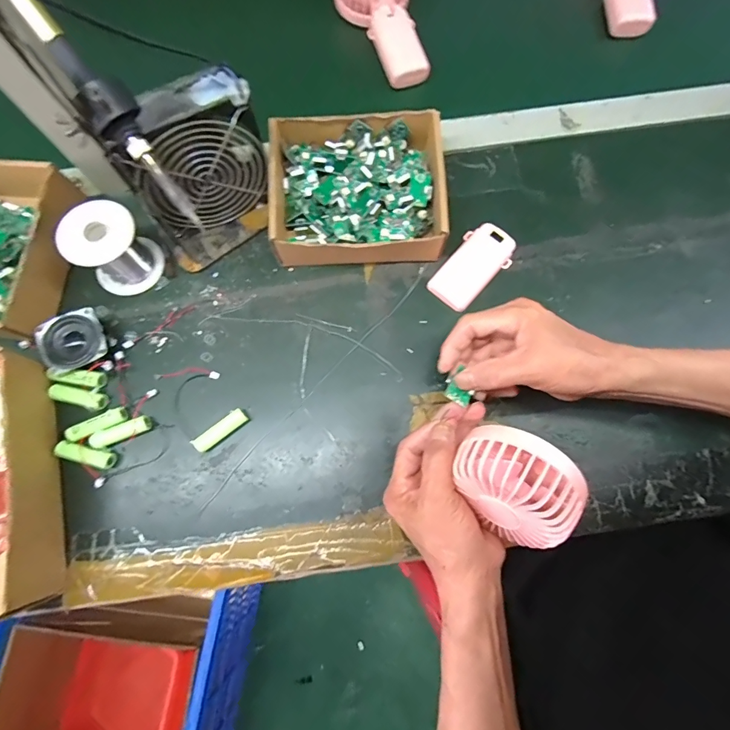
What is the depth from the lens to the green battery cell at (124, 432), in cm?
38.0
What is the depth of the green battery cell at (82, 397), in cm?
39.0
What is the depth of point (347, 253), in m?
0.386
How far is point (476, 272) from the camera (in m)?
0.409
